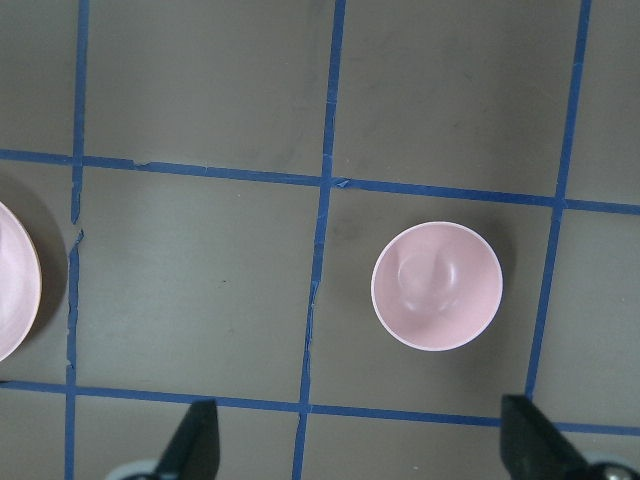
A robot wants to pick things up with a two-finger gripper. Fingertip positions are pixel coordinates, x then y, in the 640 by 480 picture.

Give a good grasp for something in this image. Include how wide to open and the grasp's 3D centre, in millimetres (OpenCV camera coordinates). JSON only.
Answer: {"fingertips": [[436, 304], [500, 323]], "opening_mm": 66, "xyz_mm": [142, 70, 448]}

